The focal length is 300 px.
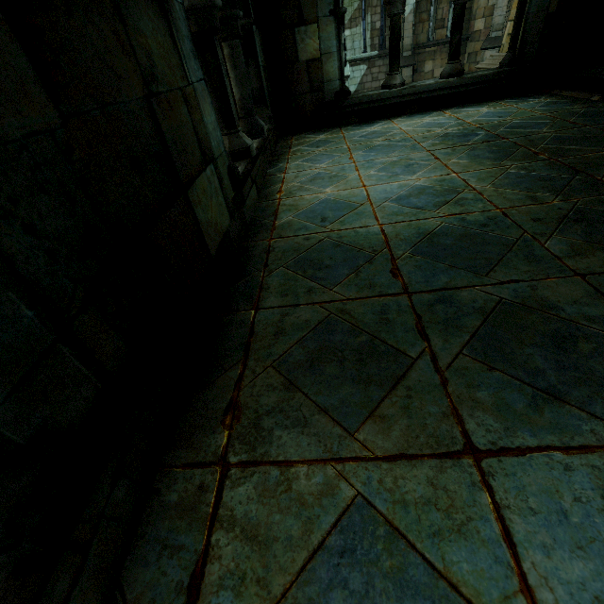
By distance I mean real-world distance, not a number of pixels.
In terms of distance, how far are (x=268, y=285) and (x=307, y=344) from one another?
1.97 ft

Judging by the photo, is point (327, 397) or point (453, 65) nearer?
point (327, 397)

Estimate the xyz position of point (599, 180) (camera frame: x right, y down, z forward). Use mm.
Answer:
(2311, -941, 2344)

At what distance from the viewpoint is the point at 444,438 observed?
3.46ft

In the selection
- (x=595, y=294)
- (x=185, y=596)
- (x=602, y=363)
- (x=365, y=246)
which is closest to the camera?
(x=185, y=596)

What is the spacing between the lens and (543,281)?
62.2 inches

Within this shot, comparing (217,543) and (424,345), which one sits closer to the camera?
(217,543)

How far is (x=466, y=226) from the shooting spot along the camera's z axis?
6.98 ft

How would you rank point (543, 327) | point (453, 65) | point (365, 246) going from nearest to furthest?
1. point (543, 327)
2. point (365, 246)
3. point (453, 65)

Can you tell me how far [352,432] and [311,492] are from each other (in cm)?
25

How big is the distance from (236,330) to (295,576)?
3.51 feet

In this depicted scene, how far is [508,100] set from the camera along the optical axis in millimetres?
5020

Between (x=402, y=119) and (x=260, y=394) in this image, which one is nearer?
(x=260, y=394)

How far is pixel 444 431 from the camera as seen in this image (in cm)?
107

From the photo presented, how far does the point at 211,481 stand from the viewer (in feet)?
3.48

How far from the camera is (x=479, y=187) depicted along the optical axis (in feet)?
8.49

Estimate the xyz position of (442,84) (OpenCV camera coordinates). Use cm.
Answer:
(236, -366, 508)

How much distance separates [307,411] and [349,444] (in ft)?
0.68

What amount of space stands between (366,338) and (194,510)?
0.96 m

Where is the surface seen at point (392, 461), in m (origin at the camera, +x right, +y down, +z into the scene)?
(0.31, 0.54, 1.02)

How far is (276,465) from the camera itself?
3.51 ft

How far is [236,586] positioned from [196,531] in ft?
0.66

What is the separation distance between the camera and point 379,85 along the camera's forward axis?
58.4 feet
